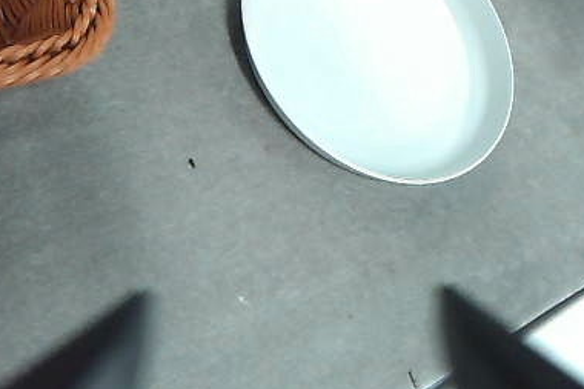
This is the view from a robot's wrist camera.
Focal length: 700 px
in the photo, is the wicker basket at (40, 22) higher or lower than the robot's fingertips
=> higher
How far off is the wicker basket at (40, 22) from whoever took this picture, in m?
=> 0.314
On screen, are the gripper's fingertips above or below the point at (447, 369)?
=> above
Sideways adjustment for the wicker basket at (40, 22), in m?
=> left 0.116
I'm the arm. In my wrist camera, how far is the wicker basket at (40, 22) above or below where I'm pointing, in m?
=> up 0.010
